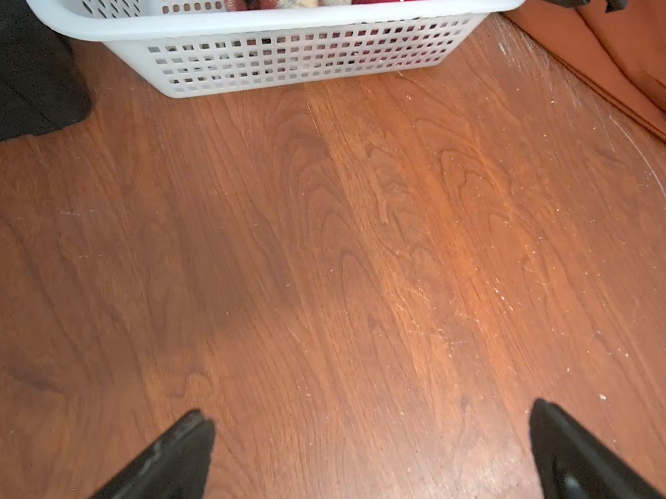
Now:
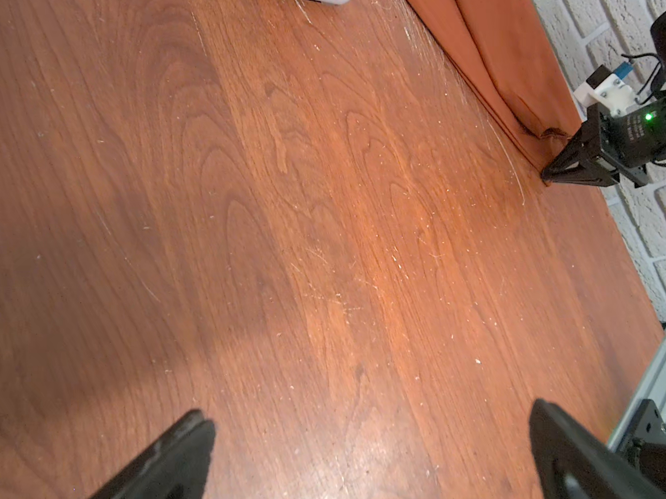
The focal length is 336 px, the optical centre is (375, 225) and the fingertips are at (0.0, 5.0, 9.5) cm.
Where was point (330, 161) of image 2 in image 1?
[427, 203]
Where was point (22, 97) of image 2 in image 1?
[210, 203]
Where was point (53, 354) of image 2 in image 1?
[239, 381]
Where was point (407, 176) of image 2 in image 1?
[508, 203]
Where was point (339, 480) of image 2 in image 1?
out of view
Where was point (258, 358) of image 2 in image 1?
[373, 387]
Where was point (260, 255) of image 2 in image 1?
[370, 299]
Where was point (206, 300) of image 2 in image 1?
[331, 339]
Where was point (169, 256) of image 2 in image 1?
[303, 306]
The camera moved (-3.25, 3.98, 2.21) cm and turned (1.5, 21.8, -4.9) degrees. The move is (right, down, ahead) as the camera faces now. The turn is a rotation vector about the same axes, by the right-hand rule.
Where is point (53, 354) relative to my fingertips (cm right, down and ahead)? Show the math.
Same point in image 1: (239, 381)
Lens distortion: small, but non-square pixels can throw off triangulation
Depth by eye: about 16.2 cm
Right of the camera: about -15.6 cm
Down from the camera: about 5.8 cm
Offset = (right, down, depth) - fingertips = (-15.6, 5.8, 16.2) - (0.0, 5.0, 9.5) = (-15.6, 0.8, 6.7) cm
Between the fingers? no
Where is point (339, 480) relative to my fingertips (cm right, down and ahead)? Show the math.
Same point in image 1: out of view, so can't triangulate
Depth by eye: about 21.6 cm
Right of the camera: about -2.3 cm
Down from the camera: about 15.4 cm
Offset = (right, down, depth) - fingertips = (-2.3, 15.4, 21.6) - (0.0, 5.0, 9.5) = (-2.3, 10.4, 12.1) cm
Between the fingers? no
